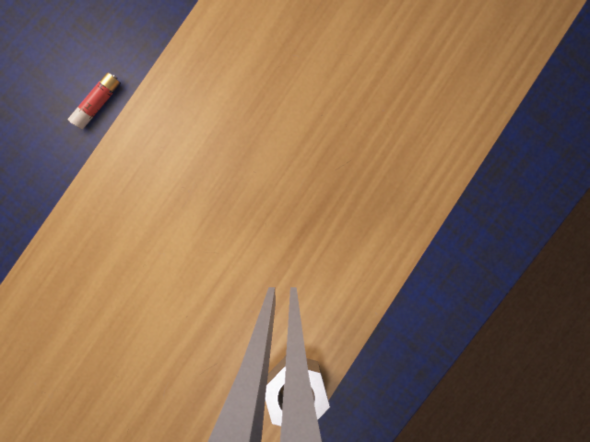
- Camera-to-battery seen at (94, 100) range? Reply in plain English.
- Somewhere near 227 millimeters.
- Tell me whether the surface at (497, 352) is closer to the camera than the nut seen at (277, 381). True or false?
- False.
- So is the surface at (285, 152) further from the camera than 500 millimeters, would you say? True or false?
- False.
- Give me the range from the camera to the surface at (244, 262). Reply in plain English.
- About 232 millimeters from the camera.
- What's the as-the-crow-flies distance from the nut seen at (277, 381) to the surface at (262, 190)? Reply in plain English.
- Around 130 millimeters.
